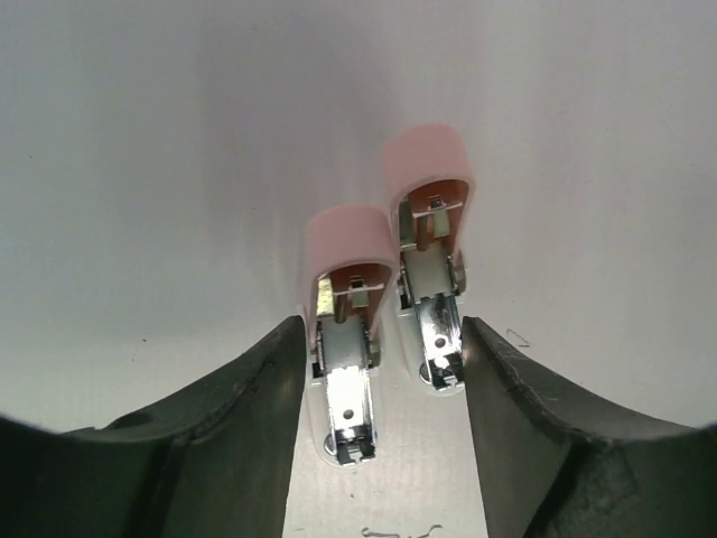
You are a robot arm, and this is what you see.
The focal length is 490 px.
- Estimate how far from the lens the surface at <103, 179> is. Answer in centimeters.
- 16.5 centimeters
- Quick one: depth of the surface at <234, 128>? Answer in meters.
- 0.171 meters
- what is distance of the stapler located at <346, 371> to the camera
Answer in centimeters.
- 16.7 centimeters
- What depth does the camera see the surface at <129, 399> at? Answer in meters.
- 0.173 meters
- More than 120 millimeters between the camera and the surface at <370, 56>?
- Yep
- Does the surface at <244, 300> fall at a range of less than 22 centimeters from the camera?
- Yep
